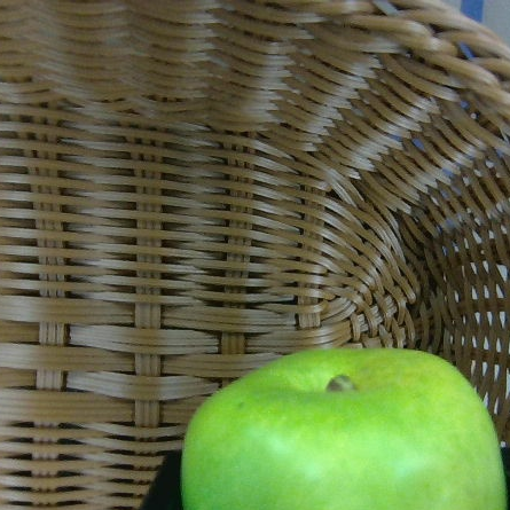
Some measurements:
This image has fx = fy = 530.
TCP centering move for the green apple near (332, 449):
Left: 0 centimeters; up: 3 centimeters
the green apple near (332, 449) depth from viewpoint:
11 centimeters
